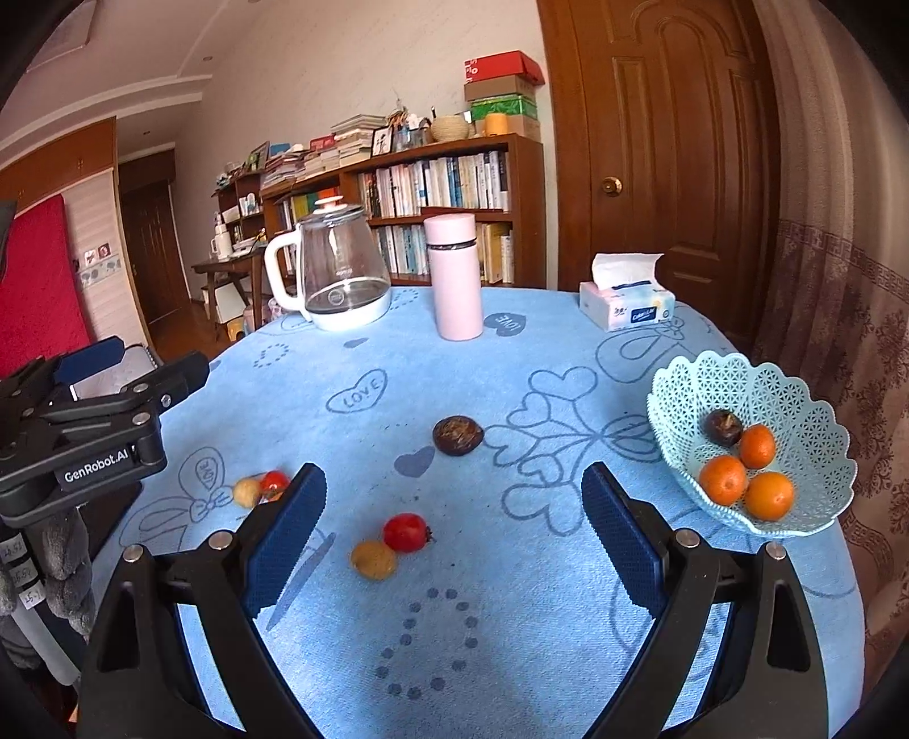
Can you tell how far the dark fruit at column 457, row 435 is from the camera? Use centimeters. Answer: Looks like 28.0 centimeters.
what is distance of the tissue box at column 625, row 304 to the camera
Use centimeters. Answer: It's about 43.1 centimeters away.
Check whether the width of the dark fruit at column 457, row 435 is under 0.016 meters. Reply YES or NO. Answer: NO
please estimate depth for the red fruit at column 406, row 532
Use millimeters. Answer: Its depth is about 201 millimeters.
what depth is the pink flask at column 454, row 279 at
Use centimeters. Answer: Close to 42.4 centimeters.
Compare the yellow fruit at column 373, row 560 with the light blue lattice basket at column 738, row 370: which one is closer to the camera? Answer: The yellow fruit sits closer.
